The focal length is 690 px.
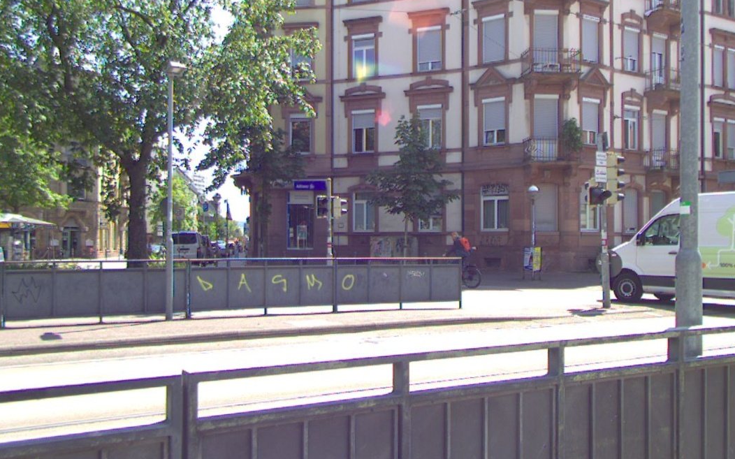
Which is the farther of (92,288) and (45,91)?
(45,91)

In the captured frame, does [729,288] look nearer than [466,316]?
No

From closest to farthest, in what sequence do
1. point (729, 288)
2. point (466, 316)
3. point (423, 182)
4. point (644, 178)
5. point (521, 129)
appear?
point (466, 316)
point (729, 288)
point (423, 182)
point (521, 129)
point (644, 178)

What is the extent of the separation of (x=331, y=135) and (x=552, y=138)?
10649 millimetres

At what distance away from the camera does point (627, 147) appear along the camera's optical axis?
108 feet

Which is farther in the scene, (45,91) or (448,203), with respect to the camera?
(448,203)

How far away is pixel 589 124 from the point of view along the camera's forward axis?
31620 mm

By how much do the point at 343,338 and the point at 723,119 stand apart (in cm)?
3376

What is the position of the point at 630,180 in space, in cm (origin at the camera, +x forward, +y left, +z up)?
(3298, -1243, 222)

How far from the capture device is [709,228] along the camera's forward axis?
15.5 meters

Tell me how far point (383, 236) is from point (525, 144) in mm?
7844

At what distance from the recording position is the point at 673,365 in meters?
8.09

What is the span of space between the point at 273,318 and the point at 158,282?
211 cm

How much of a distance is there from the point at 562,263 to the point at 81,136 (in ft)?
66.4

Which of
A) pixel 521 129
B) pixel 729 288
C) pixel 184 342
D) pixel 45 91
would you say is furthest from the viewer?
pixel 521 129

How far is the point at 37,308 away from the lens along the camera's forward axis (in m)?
10.5

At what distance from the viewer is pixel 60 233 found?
63323mm

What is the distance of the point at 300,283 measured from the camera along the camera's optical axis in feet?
41.9

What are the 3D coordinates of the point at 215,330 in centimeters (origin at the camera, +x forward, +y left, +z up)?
(992, 221, -140)

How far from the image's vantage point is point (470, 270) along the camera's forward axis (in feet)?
76.6

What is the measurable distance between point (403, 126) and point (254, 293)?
21.9m

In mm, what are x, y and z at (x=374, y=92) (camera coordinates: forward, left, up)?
(33429, -356, 6378)

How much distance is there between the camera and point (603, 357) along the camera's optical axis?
338 inches
